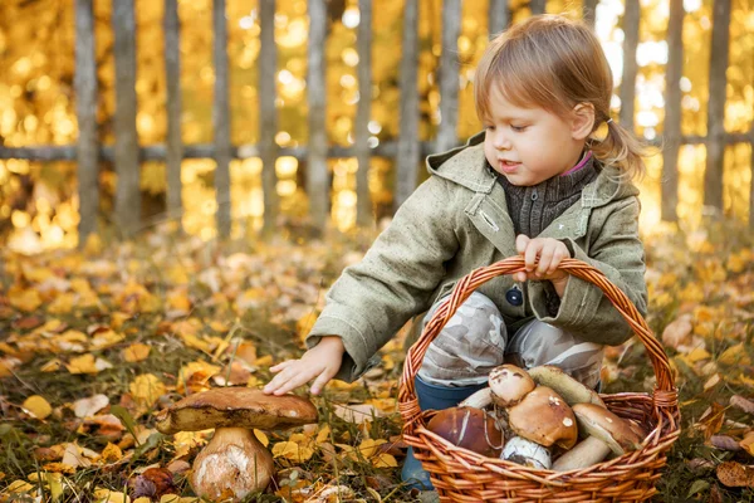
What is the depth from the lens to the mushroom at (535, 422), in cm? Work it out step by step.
Edge pixels: (539, 385), (539, 467)
Real span across the line of sight ≈ 14.9 cm
Apparent span = 467 - 385 = 82 px
Focal length ≈ 760 px
Depth = focal length * real span / apparent span = 760 * 14.9 / 82 = 138.1 cm
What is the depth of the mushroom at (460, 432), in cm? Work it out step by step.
Edge pixels: (432, 416), (504, 442)
Real span across the line of sight ≈ 14.3 cm
Apparent span = sqrt((504 - 432)^2 + (442 - 416)^2) = 77 px
Depth = focal length * real span / apparent span = 760 * 14.3 / 77 = 141.1 cm
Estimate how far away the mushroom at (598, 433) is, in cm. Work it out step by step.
Edge pixels: (552, 468), (643, 434)
Real span across the line of sight ≈ 17.6 cm
Apparent span = sqrt((643 - 552)^2 + (468 - 434)^2) = 97 px
Depth = focal length * real span / apparent span = 760 * 17.6 / 97 = 137.9 cm
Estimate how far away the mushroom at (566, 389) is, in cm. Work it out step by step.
Edge pixels: (539, 366), (605, 407)
Real span across the line of sight ≈ 15.5 cm
Apparent span = sqrt((605 - 539)^2 + (407 - 366)^2) = 78 px
Depth = focal length * real span / apparent span = 760 * 15.5 / 78 = 151.0 cm
